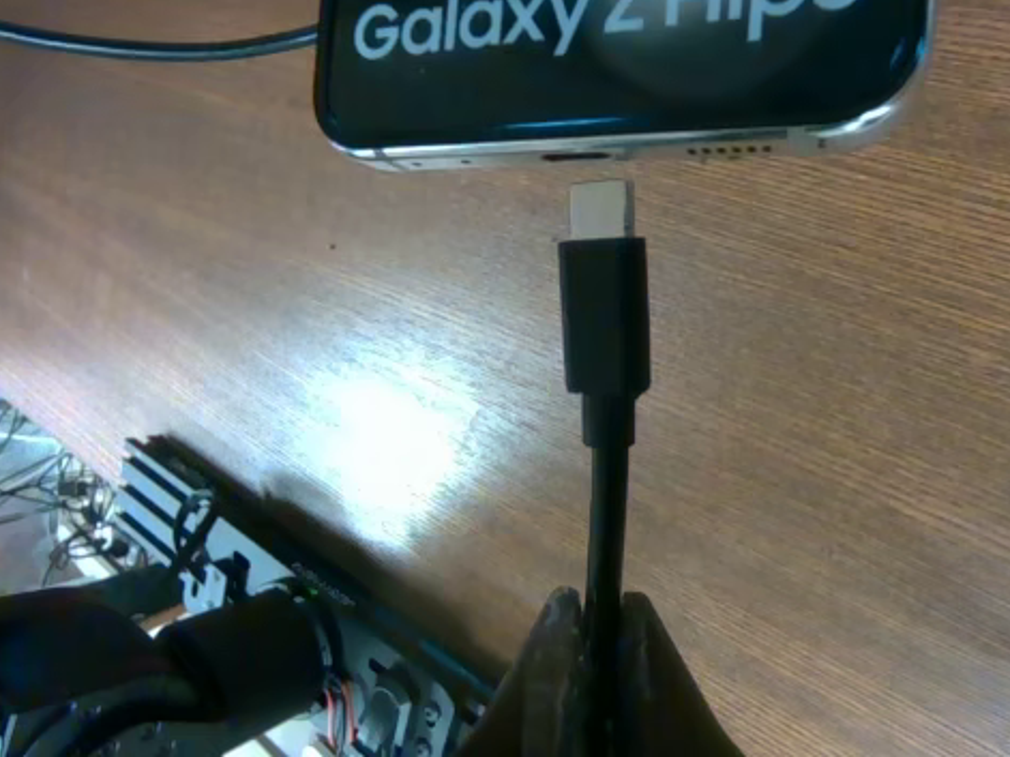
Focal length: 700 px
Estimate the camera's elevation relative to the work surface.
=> about 25.4 centimeters
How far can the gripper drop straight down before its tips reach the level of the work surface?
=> about 17.3 centimeters
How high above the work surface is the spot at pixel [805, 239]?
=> about 0.0 centimeters
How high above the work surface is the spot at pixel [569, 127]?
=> about 19.2 centimeters
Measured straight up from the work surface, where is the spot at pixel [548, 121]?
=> about 19.3 centimeters
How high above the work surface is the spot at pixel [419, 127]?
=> about 19.5 centimeters
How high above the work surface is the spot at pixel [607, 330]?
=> about 17.9 centimeters
